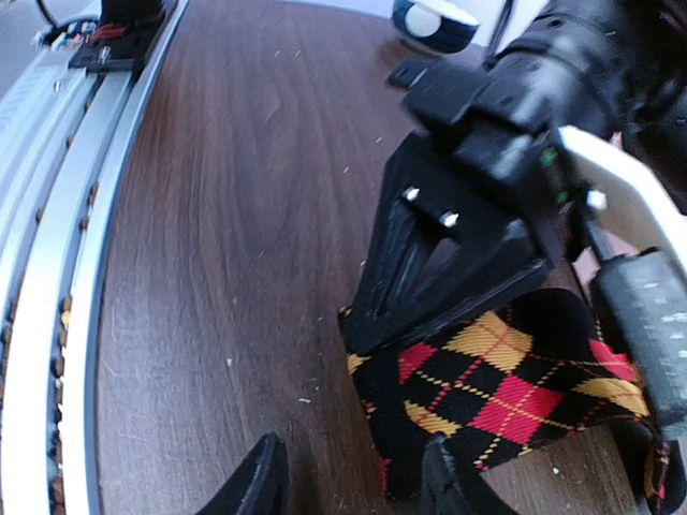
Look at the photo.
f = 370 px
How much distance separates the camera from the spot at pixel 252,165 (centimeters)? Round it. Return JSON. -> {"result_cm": 20}
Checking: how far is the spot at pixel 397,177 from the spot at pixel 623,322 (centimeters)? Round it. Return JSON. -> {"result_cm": 9}
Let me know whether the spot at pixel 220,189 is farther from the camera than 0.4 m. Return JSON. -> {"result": false}
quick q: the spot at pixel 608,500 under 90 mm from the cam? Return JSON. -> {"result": false}
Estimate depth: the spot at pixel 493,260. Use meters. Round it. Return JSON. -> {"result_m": 0.11}
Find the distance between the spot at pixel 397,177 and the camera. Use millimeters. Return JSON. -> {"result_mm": 136}
